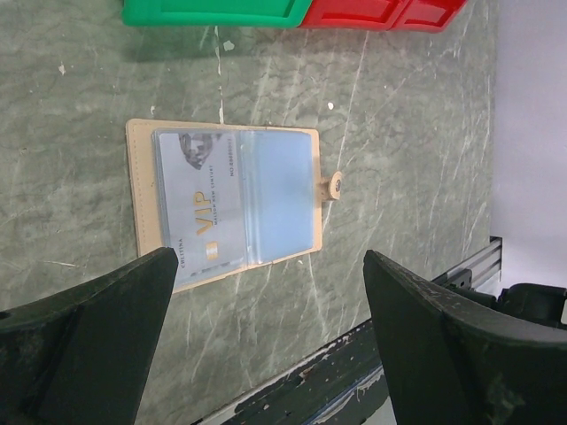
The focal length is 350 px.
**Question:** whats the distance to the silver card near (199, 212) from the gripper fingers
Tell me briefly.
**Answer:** 0.096 m away.

